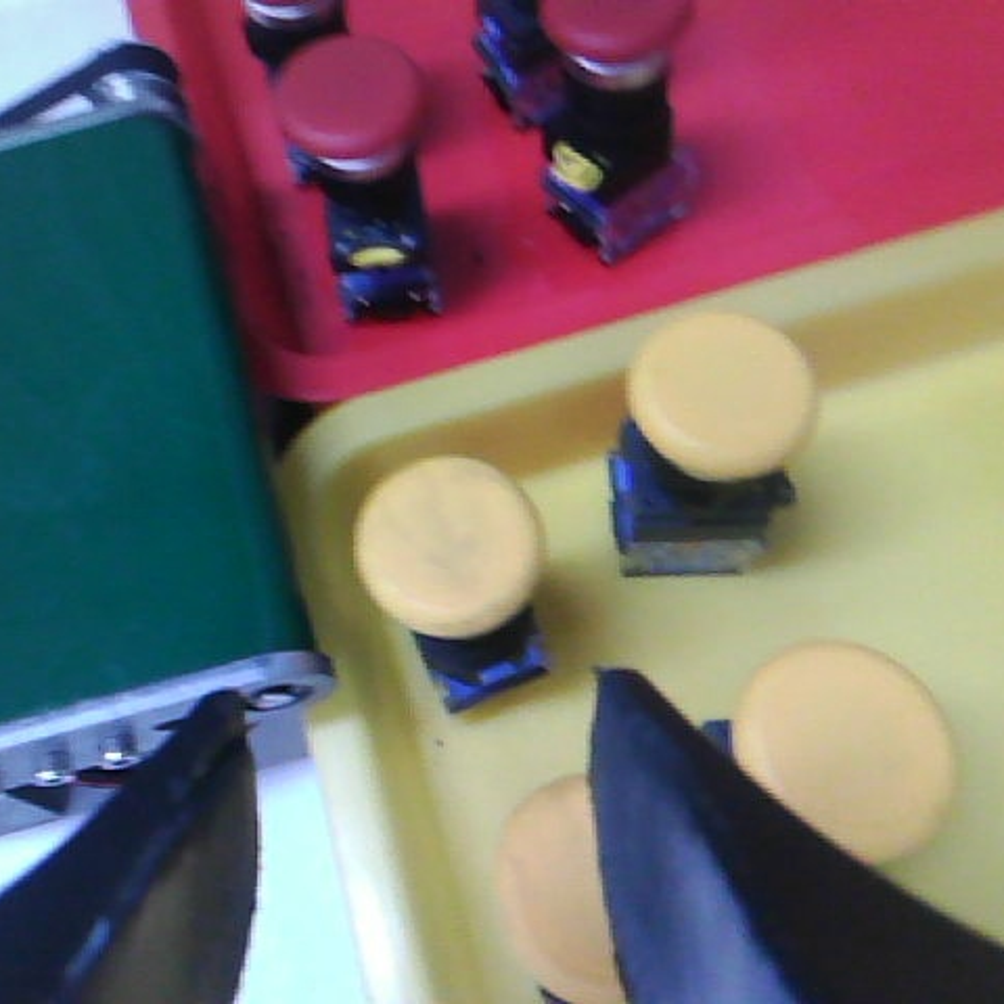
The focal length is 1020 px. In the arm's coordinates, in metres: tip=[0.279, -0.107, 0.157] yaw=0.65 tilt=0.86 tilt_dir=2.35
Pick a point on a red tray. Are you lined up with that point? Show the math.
Red tray: pixel (846, 126)
Spot straight below the gripper: (493, 856)
Error right in the picture ≈ 0.125 m
Error up in the picture ≈ 0.235 m
Picture right, in the arm's axes = (cos(yaw), sin(yaw)) = (cos(0.65), sin(0.65)) = (0.796, 0.605)
Picture up, in the arm's axes = (-sin(yaw), cos(yaw)) = (-0.605, 0.796)
Move = error right × picture right + error up × picture up = 0.125 × (0.796, 0.605) + 0.235 × (-0.605, 0.796) = (-0.043, 0.263) m
New position = tip + move = (0.279, -0.107) + (-0.043, 0.263) = (0.236, 0.156) m
Distance to move = √((-0.043)² + 0.263²) = 0.266 m
Lined up (within 0.02 m)? 0.266 ≥ 0.02, so no
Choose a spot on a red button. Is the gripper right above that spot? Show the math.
Red button: pixel (348, 93)
Spot straight below the gripper: (493, 856)
Error right in the picture ≈ -0.025 m
Error up in the picture ≈ 0.184 m
Picture right, in the arm's axes = (cos(yaw), sin(yaw)) = (cos(0.65), sin(0.65)) = (0.796, 0.605)
Picture up, in the arm's axes = (-sin(yaw), cos(yaw)) = (-0.605, 0.796)
Move = error right × picture right + error up × picture up = -0.025 × (0.796, 0.605) + 0.184 × (-0.605, 0.796) = (-0.131, 0.131) m
New position = tip + move = (0.279, -0.107) + (-0.131, 0.131) = (0.148, 0.024) m
Distance to move = √((-0.131)² + 0.131²) = 0.185 m
Lined up (within 0.02 m)? 0.185 ≥ 0.02, so no
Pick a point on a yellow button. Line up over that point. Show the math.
Yellow button: pixel (720, 388)
Spot straight below the gripper: (493, 856)
Error right in the picture ≈ 0.054 m
Error up in the picture ≈ 0.091 m
Picture right, in the arm's axes = (cos(yaw), sin(yaw)) = (cos(0.65), sin(0.65)) = (0.796, 0.605)
Picture up, in the arm's axes = (-sin(yaw), cos(yaw)) = (-0.605, 0.796)
Move = error right × picture right + error up × picture up = 0.054 × (0.796, 0.605) + 0.091 × (-0.605, 0.796) = (-0.012, 0.105) m
New position = tip + move = (0.279, -0.107) + (-0.012, 0.105) = (0.267, -0.002) m
Distance to move = √((-0.012)² + 0.105²) = 0.106 m
Lined up to begin with (within 0.02 m)? 0.106 ≥ 0.02, so no
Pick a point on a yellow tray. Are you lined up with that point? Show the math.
Yellow tray: pixel (929, 544)
Spot straight below the gripper: (493, 856)
Error right in the picture ≈ 0.116 m
Error up in the picture ≈ 0.085 m
Picture right, in the arm's axes = (cos(yaw), sin(yaw)) = (cos(0.65), sin(0.65)) = (0.796, 0.605)
Picture up, in the arm's axes = (-sin(yaw), cos(yaw)) = (-0.605, 0.796)
Move = error right × picture right + error up × picture up = 0.116 × (0.796, 0.605) + 0.085 × (-0.605, 0.796) = (0.041, 0.138) m
New position = tip + move = (0.279, -0.107) + (0.041, 0.138) = (0.320, 0.031) m
Distance to move = √(0.041² + 0.138²) = 0.144 m
Lined up (within 0.02 m)? 0.144 ≥ 0.02, so no
